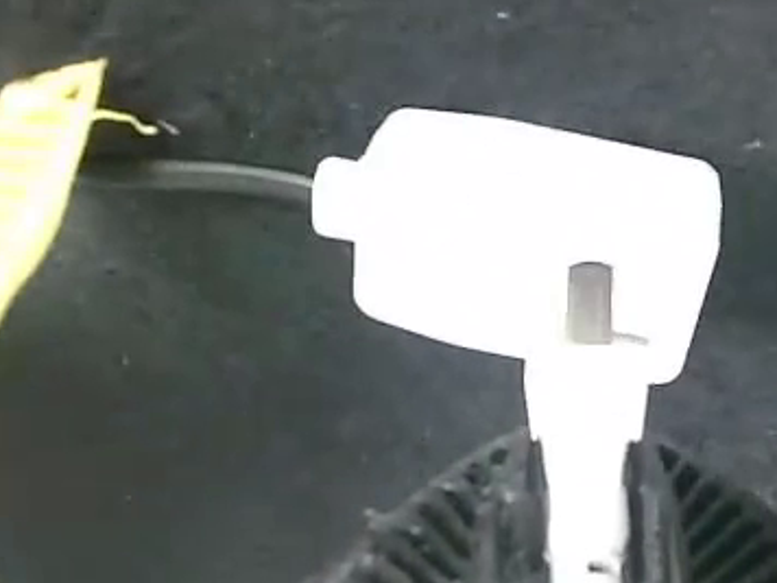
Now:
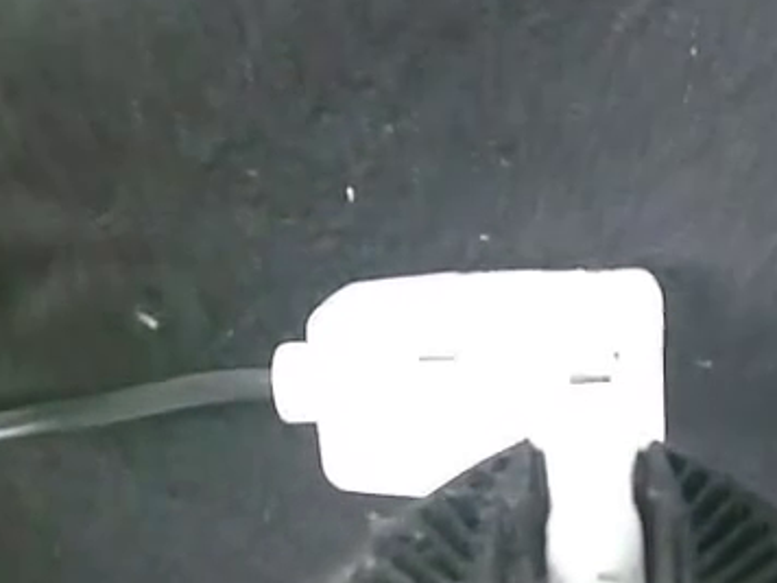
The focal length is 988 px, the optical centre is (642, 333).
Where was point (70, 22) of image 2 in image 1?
out of view
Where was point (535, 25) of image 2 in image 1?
out of view
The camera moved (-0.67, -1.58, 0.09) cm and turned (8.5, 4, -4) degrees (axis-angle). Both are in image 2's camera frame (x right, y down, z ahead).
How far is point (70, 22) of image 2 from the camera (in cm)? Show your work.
Match in image 1: out of view, so can't triangulate
Estimated depth ≈ 12.1 cm
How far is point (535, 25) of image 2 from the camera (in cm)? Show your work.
Match in image 1: out of view, so can't triangulate
Estimated depth ≈ 11.9 cm
